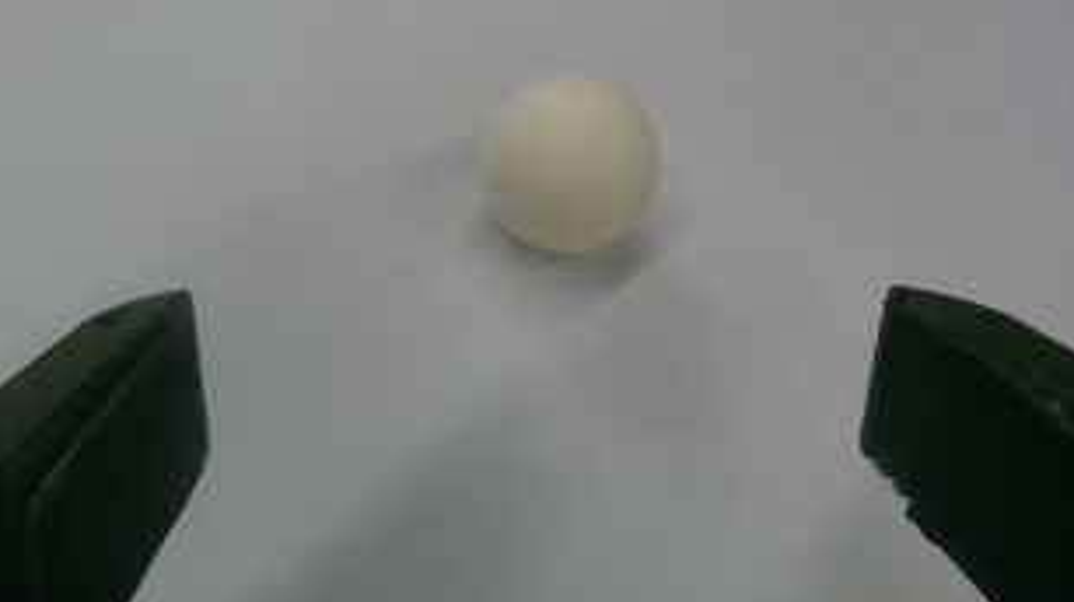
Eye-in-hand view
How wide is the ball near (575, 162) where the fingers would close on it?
3.8 centimetres.
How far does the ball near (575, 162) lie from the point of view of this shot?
15.7 centimetres.
